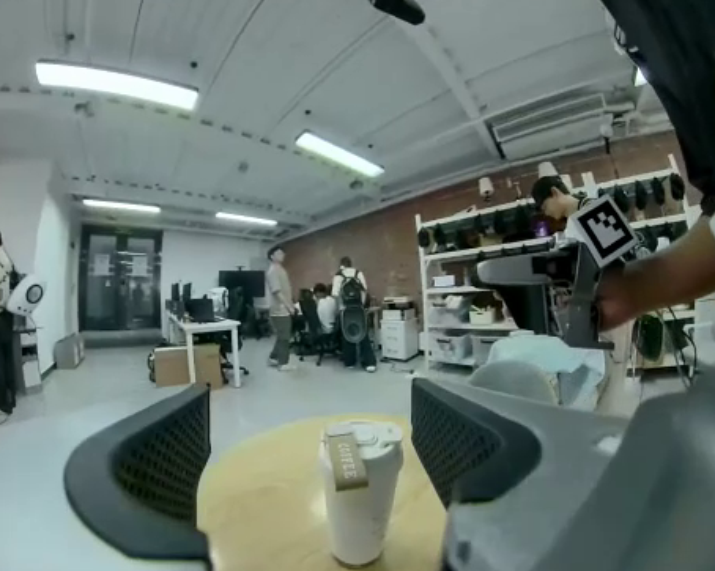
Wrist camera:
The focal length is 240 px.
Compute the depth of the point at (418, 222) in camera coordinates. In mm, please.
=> 3174 millimetres.
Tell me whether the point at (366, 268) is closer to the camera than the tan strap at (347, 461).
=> No
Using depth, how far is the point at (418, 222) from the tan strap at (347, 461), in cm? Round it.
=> About 326 centimetres.
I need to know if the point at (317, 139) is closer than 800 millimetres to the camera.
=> No
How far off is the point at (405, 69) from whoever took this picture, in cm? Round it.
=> It's 164 centimetres away.
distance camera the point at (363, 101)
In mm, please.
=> 2024 millimetres, roughly.
